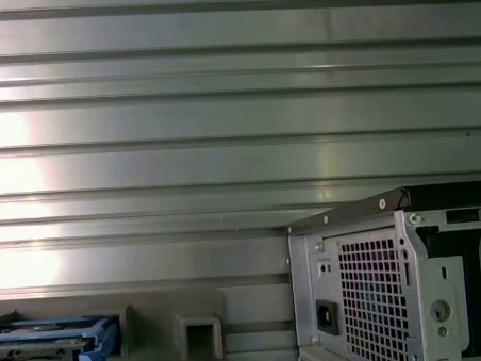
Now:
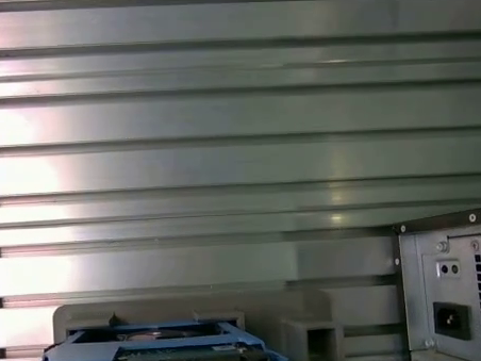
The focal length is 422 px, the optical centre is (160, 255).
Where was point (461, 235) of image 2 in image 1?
[331, 236]
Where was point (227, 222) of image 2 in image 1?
[125, 223]
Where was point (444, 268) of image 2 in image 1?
[323, 268]
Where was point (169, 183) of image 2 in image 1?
[71, 187]
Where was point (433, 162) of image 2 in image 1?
[325, 166]
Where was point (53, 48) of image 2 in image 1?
out of view
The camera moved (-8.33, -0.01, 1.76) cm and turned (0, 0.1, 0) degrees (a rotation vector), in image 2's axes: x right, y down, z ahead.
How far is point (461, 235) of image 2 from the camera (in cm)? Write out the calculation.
In image 1: (331, 236)
Lens distortion: small
Corrected for the turn = (331, 236) rotated by (0, -0.1, 0) degrees = (330, 236)
Disparity in x = 330 − 461 = -131 px
Pixels from centre = 330 − 160 = 170 px
Depth = (focal length × move right − pixels from centre × move ahead) / disparity = (422 × (-8.33) − 170 × 1.76) / (-131) = (-3515.26 − 299.2) / (-131) = -3814.46 / (-131) = 29.1 cm
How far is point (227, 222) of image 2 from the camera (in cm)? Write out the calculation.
In image 1: (125, 223)
Lens distortion: small
Corrected for the turn = (125, 223) rotated by (0, -0.1, 0) degrees = (124, 223)
Disparity in x = 124 − 227 = -103 px
Pixels from centre = 124 − 160 = -36 px
Depth = (focal length × move right − pixels from centre × move ahead) / disparity = (422 × (-8.33) − (-36) × 1.76) / (-103) = (-3515.26 − (-63.36)) / (-103) = -3451.9 / (-103) = 33.5 cm
